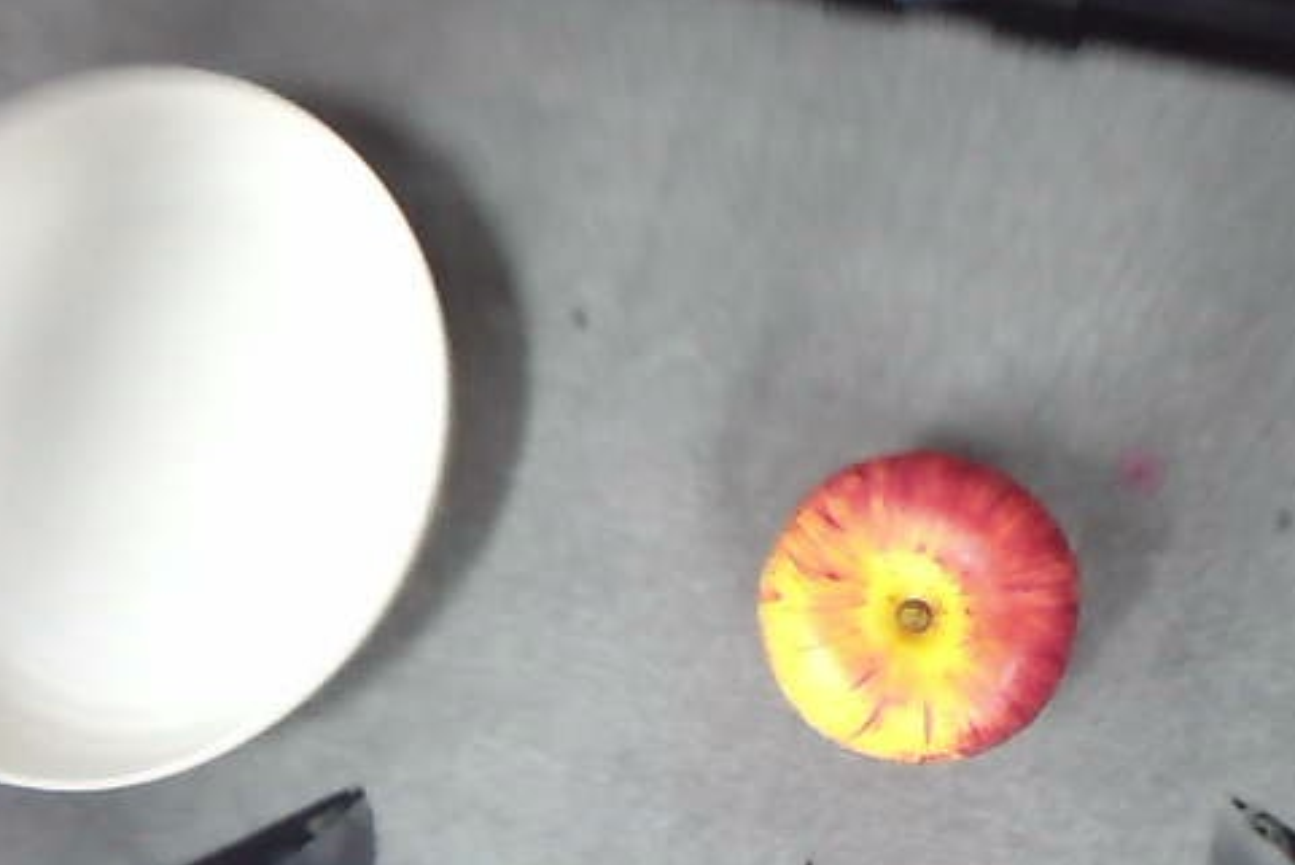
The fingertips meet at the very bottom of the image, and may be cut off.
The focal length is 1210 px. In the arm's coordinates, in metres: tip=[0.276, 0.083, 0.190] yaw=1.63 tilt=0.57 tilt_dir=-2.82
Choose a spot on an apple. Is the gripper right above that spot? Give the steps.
Apple: pixel (919, 607)
Spot straight below the gripper: (925, 816)
Offset right in the picture ≈ 0.003 m
Offset up in the picture ≈ 0.043 m
Picture right, in the arm's axes = (cos(yaw), sin(yaw)) = (cos(1.63), sin(1.63)) = (-0.059, 0.998)
Picture up, in the arm's axes = (-sin(yaw), cos(yaw)) = (-0.998, -0.059)
Move = offset right · picture right + offset up · picture up = 0.003 · (-0.059, 0.998) + 0.043 · (-0.998, -0.059) = (-0.043, 0.000) m
Goal = tip + move = (0.276, 0.083) + (-0.043, 0.000) = (0.233, 0.083) m
Distance to move = √((-0.043)² + 0.000²) = 0.043 m
Lined up (within 0.02 m)? 0.043 ≥ 0.02, so no
